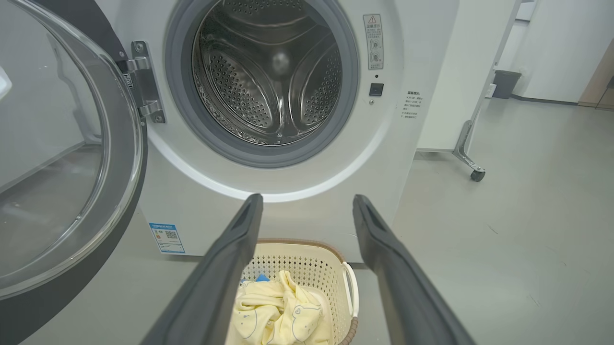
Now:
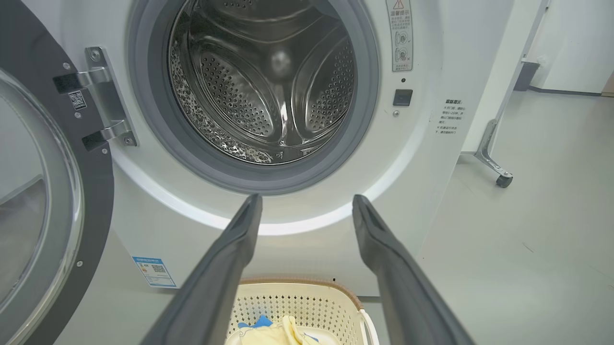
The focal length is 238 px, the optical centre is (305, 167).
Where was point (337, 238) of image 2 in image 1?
[323, 206]
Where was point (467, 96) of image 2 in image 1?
[424, 88]
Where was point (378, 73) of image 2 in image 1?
[358, 70]
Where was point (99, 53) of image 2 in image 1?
[143, 46]
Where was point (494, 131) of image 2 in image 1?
[470, 131]
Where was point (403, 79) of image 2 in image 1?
[376, 75]
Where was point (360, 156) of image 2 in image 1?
[344, 136]
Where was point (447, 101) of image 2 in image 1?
[408, 93]
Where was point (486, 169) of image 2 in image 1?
[463, 166]
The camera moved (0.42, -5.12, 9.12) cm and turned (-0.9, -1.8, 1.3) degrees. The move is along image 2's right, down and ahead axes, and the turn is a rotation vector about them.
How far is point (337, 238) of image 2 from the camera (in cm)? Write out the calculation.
Same point in image 1: (323, 206)
Lens distortion: small
With the camera's turn undone = (323, 206) rotated by (0.9, 1.8, -1.3) degrees = (331, 202)
Disparity in y = 202 - 238 = -36 px
Pixels from centre = 202 - 167 = 35 px
Depth = (focal length * move down - pixels from centre * move ahead) / disparity = (238 * (-5.12) - 35 * 9.12) / (-36) = (-1218.56 - 319.2) / (-36) = -1537.76 / (-36) = 42.7 cm
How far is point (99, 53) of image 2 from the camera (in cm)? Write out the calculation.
Same point in image 1: (143, 46)
Lens distortion: too large to triangulate
Depth by eye ~ 28.2 cm
